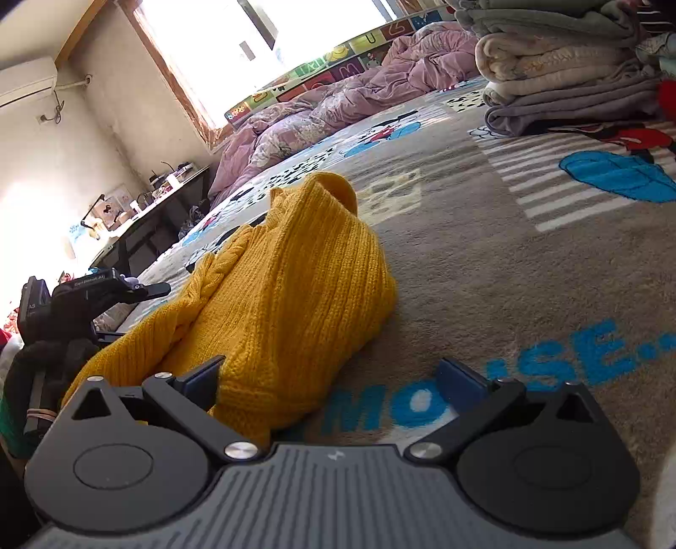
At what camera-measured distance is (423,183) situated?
1.048 feet

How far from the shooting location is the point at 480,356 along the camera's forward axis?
128 millimetres

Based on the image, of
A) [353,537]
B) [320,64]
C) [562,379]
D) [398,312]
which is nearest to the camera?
[353,537]

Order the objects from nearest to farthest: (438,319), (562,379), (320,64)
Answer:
(562,379)
(438,319)
(320,64)

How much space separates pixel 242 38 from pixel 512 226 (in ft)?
6.691

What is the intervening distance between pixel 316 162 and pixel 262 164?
72.0cm

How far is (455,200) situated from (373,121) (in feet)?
2.926

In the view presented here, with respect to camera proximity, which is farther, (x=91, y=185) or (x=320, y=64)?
(x=91, y=185)

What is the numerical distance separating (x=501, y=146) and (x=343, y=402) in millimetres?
327

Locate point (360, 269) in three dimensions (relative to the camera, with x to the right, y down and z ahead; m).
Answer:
(0.014, -0.009, 0.168)

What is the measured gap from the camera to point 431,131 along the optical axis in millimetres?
491

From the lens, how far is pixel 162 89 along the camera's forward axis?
1596 mm

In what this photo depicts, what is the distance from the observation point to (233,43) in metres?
1.447

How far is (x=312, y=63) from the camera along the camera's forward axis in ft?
4.585

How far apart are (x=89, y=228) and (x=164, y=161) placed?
76.5cm

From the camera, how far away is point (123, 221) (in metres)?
1.714

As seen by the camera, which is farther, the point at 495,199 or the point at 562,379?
the point at 495,199

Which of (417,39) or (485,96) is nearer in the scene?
(485,96)

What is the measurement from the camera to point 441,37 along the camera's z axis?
0.996m

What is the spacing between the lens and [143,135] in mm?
1822

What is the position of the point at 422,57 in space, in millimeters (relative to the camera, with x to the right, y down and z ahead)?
(403, -1032, 1107)

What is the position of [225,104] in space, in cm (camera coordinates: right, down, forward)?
(-69.0, -115.5, 169.3)

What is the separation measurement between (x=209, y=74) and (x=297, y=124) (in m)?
0.904
